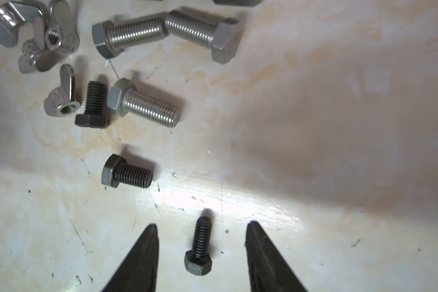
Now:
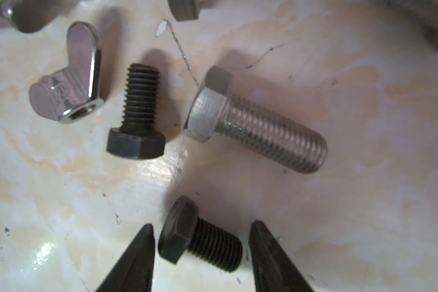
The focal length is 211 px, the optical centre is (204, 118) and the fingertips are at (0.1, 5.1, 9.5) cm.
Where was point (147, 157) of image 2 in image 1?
[95, 126]
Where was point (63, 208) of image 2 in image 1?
[60, 172]
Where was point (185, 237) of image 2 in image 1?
[110, 168]
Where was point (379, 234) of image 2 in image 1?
[223, 164]
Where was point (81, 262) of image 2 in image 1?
[69, 207]
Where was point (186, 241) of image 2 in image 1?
[111, 170]
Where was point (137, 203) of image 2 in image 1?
[99, 162]
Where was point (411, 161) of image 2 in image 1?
[230, 118]
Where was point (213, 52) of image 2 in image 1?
[130, 72]
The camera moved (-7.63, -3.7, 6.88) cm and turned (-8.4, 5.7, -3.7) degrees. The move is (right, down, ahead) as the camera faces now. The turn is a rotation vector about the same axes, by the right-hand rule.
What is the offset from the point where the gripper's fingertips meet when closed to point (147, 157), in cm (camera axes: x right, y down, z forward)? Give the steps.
In image 1: (95, 126)
Lens distortion: small
With the camera's turn undone = (95, 126) rotated by (8.4, -5.7, 3.7) degrees = (67, 86)
Parallax in x = 67 − 147 = -80 px
Pixels from centre = 67 − 204 = -137 px
Depth = (focal length × move right − pixels from centre × move ahead) ÷ parallax = (211 × (-7.63) − (-137) × 6.88) ÷ (-80) = (-1609.93 − (-942.56)) ÷ (-80) = -667.37 ÷ (-80) = 8.3 cm
Right of the camera ≈ -2.2 cm
Down from the camera ≈ 1.4 cm
From the fingertips = (right, down, depth) − fingertips = (-2.2, 1.4, 8.3) − (0.1, 5.1, 9.5) = (-2.3, -3.7, -1.2) cm
Is that point where the fingertips would close? no
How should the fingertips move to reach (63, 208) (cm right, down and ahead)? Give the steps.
In image 1: (60, 172)
Lens distortion: small
With the camera's turn undone = (60, 172) rotated by (8.4, -5.7, 3.7) degrees = (29, 132)
Parallax in y = 132 − 208 = -76 px
Pixels from centre = 132 − 118 = 14 px
Depth = (focal length × move down − pixels from centre × move ahead) ÷ parallax = (211 × (-3.7) − 14 × 6.88) ÷ (-76) = (-780.7 − 96.32) ÷ (-76) = -877.02 ÷ (-76) = 11.5 cm
Right of the camera ≈ -7.7 cm
Down from the camera ≈ 4.6 cm
From the fingertips = (right, down, depth) − fingertips = (-7.7, 4.6, 11.5) − (0.1, 5.1, 9.5) = (-7.8, -0.5, 2.0) cm
Is that point where the fingertips would close? no
